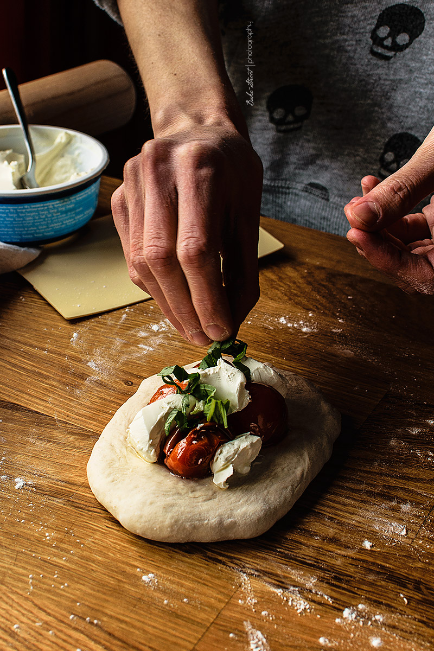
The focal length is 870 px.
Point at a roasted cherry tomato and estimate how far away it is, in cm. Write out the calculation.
Location: (261, 414)
Edges: (252, 433), (273, 388)
Size in pixels = √((273 − 252)² + (433 − 388)²) = 50 px
Actual size ≈ 3.4 cm
Distance = focal length × actual size ÷ size in pixels = 870 × 3.4 ÷ 50 = 59.2 cm
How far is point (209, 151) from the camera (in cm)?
57.3
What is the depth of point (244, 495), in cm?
57.9
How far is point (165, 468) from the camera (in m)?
0.598
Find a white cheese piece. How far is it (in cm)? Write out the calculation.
Location: (153, 426)
Edges: (135, 450), (177, 393)
Size in pixels = √((177 − 135)² + (450 − 393)²) = 71 px
Actual size ≈ 4.8 cm
Distance = focal length × actual size ÷ size in pixels = 870 × 4.8 ÷ 71 = 58.8 cm
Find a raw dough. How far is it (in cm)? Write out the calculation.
Location: (202, 498)
Edges: (97, 498), (331, 450)
Size in pixels = √((331 − 97)² + (498 − 450)²) = 239 px
Actual size ≈ 16.0 cm
Distance = focal length × actual size ÷ size in pixels = 870 × 16.0 ÷ 239 = 58.2 cm
